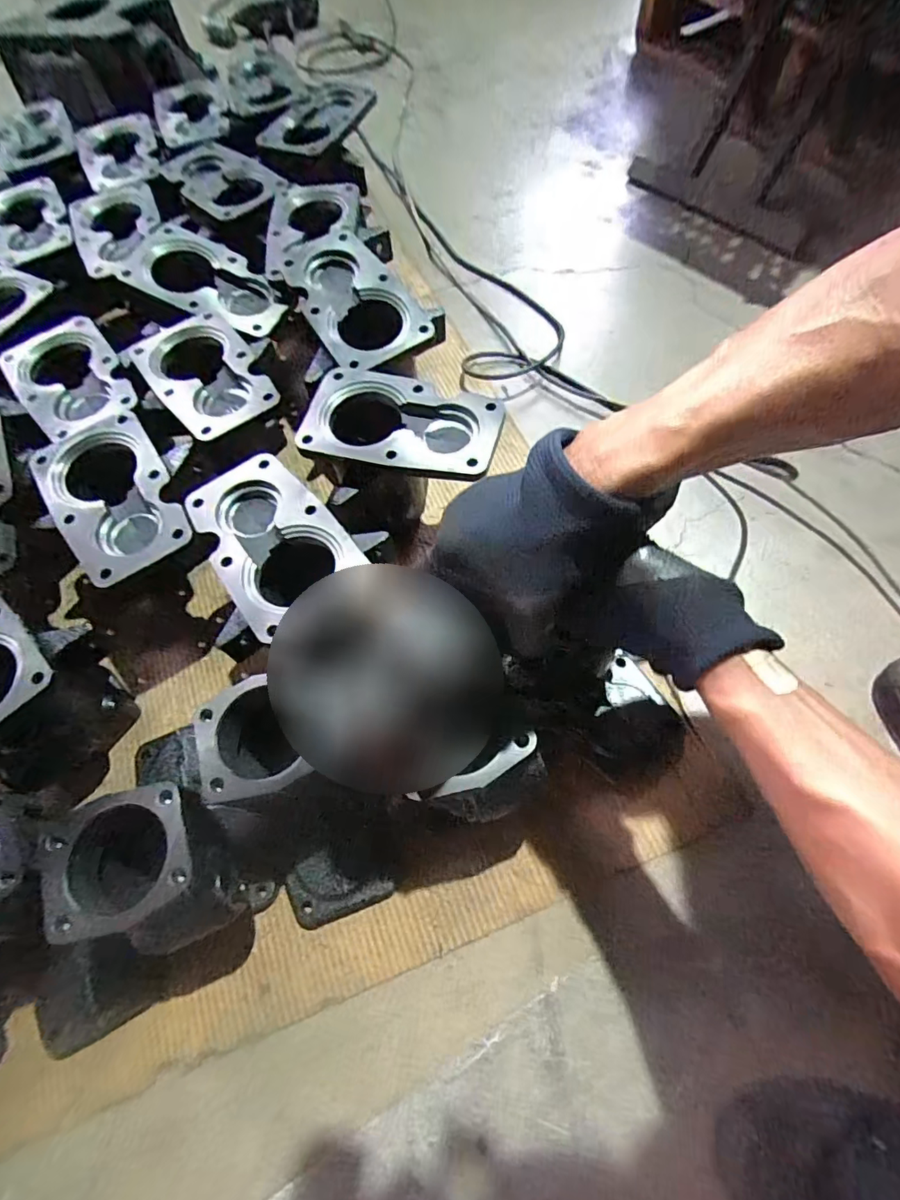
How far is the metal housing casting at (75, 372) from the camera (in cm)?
57.6
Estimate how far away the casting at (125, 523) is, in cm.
49.6
